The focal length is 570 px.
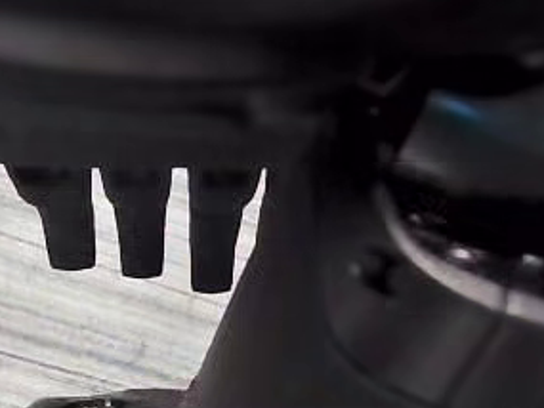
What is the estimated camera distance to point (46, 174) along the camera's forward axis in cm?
10.7

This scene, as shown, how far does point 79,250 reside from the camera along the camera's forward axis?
13.6cm

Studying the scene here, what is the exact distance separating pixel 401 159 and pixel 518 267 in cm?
1.6

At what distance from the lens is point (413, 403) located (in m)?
0.062

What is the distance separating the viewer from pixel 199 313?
0.649m

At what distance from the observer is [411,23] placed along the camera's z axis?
5.3cm

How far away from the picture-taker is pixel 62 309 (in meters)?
0.593

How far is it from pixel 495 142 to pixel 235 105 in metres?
0.024

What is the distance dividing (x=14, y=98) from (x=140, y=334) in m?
0.594

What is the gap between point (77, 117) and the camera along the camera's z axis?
6.1 cm

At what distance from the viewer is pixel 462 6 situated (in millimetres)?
52

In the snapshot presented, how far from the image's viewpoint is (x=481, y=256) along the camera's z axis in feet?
0.197

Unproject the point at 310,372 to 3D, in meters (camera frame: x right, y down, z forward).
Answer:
(0.004, 0.019, 0.064)

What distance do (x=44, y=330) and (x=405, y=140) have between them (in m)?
0.599

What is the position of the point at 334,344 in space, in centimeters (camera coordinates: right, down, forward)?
(0.7, 1.5, 6.2)

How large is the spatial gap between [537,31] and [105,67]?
0.038 metres

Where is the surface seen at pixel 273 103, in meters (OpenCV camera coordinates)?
(0.000, -0.010, 0.059)
